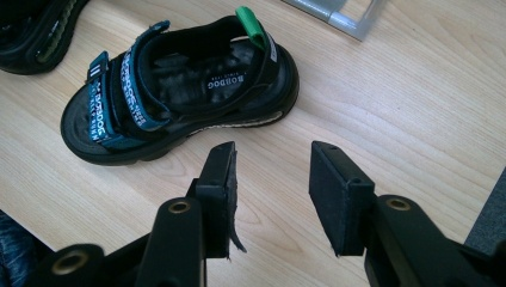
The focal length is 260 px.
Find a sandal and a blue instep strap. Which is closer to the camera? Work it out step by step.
Sandal: pixel (199, 78), depth ~ 20.6 cm
Blue instep strap: pixel (104, 135), depth ~ 16.8 cm
Compare the depths: 16.8 < 20.6
Closer: blue instep strap
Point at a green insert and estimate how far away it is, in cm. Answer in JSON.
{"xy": [245, 14], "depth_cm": 13.2}
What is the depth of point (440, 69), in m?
0.22
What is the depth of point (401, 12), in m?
0.23
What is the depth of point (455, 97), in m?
0.21
